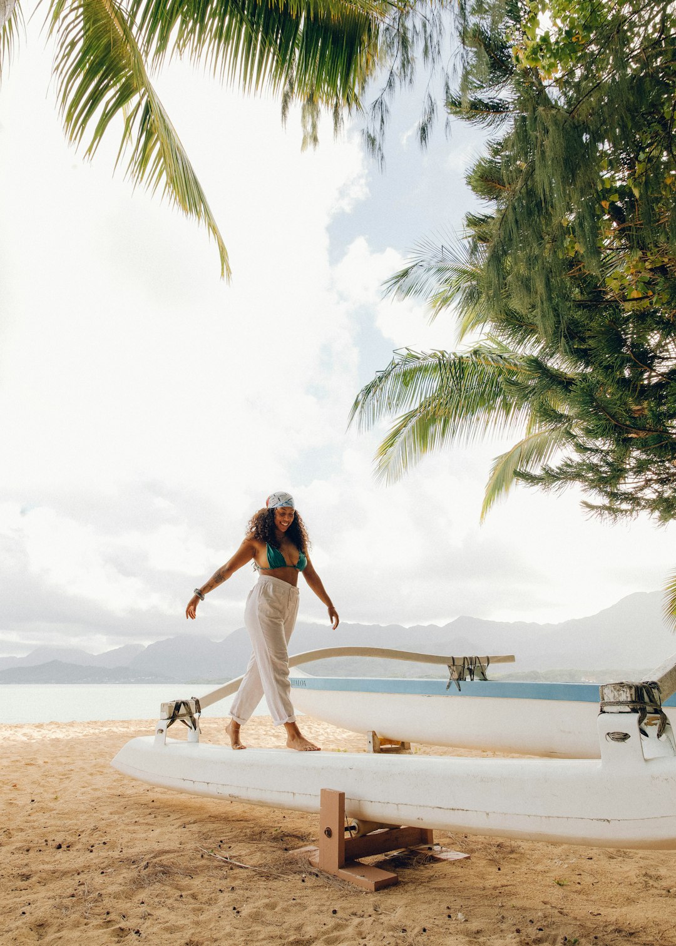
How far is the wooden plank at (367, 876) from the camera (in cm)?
217.2
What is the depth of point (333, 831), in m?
2.250
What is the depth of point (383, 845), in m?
2.406
